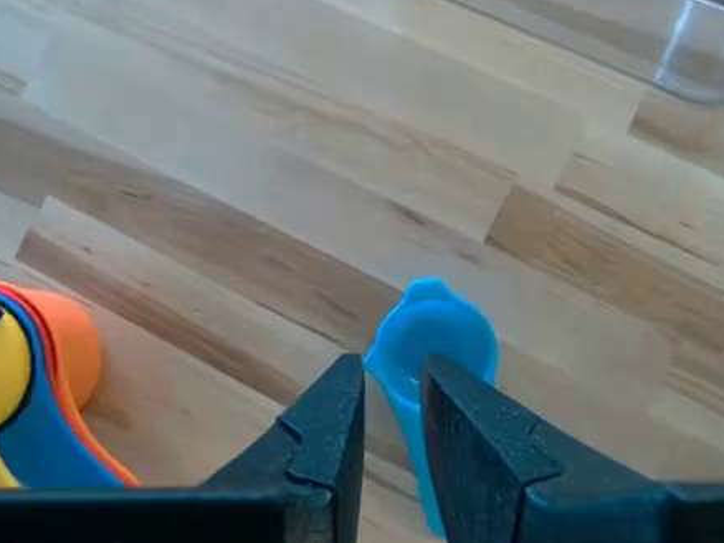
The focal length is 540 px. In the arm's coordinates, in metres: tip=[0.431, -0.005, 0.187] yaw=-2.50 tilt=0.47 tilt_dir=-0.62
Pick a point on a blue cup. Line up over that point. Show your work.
Blue cup: at (437, 323)
Spot straight below the gripper: (417, 345)
Error right in the image: about 0.011 m
Error up in the image: about 0.012 m
Image right, in the arm's axes = (cos(yaw), sin(yaw)) = (cos(-2.50), sin(-2.50)) = (-0.801, -0.598)
Image up, in the arm's axes = (-sin(yaw), cos(yaw)) = (0.598, -0.801)
Move = error right * image right + error up * image up = 0.011 * (-0.801, -0.598) + 0.012 * (0.598, -0.801) = (-0.002, -0.016) m
New position = tip + move = (0.431, -0.005) + (-0.002, -0.016) = (0.429, -0.021) m
Length of the move = sqrt((-0.002)^2 + (-0.016)^2) = 0.016 m
Already lined up (within 0.02 m)? 0.016 < 0.02, so yes
